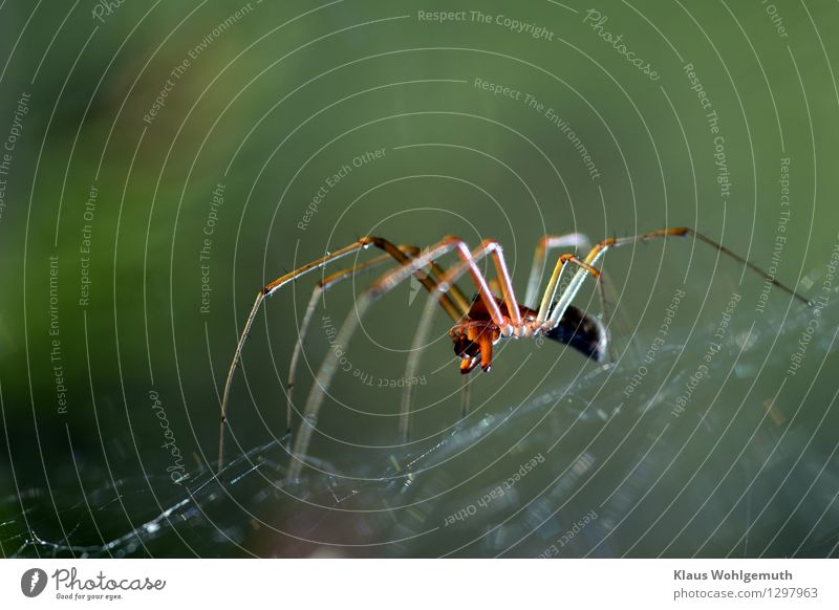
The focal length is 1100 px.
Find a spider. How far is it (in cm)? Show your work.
Pixel: (461, 310)
Edges: (231, 365), (747, 260)
Apparent size = sqrt((747 - 231)^2 + (365 - 260)^2) = 527 px
Physical size ≈ 1.9 cm
Depth = focal length * physical size / apparent size = 1100 * 1.9 / 527 = 4.0 cm
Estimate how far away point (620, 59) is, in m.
0.049
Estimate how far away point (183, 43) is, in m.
0.044
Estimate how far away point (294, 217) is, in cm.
4.6
